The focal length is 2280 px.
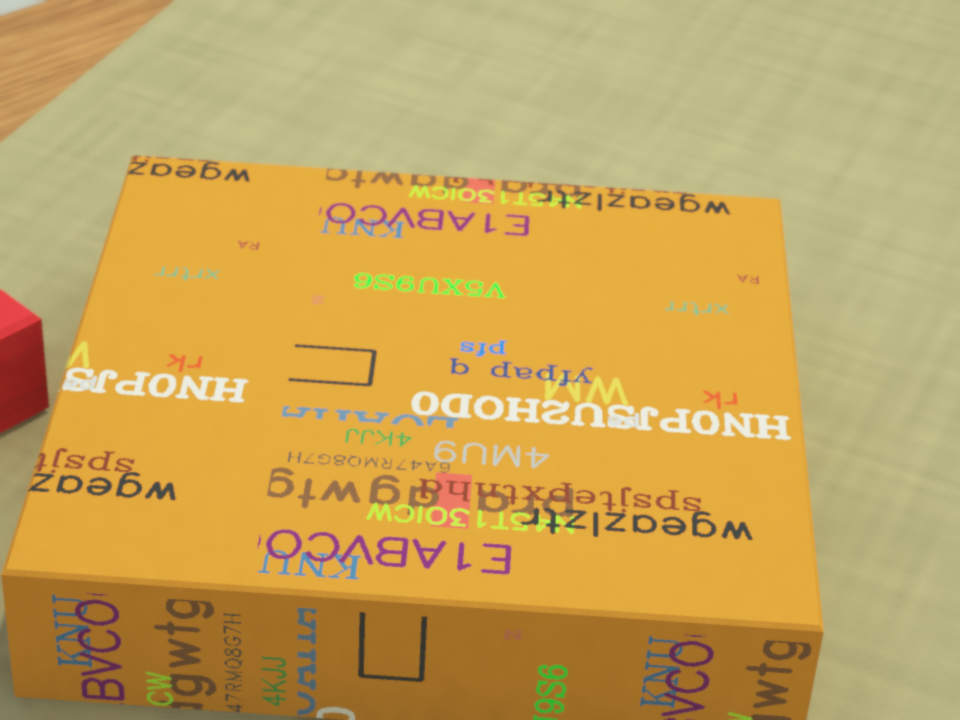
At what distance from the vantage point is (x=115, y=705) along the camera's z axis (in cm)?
41.9

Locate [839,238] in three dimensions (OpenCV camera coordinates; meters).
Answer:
(0.087, -0.029, 0.551)

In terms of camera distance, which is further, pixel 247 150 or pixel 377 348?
pixel 247 150

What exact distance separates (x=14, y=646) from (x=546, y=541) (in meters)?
0.10

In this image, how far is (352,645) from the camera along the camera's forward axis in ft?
1.33

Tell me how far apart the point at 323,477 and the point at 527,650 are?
51 mm

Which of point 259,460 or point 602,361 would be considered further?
point 602,361

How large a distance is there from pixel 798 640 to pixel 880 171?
0.20 m

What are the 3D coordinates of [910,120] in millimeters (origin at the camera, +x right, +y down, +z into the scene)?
(113, -63, 595)

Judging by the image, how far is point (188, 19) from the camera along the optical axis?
0.62 metres

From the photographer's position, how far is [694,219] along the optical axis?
49.6 cm

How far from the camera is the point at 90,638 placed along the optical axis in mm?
408

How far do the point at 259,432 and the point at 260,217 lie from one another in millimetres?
72

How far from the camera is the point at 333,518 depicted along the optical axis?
414 mm

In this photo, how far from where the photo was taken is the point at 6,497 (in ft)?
1.52

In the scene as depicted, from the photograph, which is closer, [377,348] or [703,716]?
[703,716]

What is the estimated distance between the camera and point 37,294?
517mm
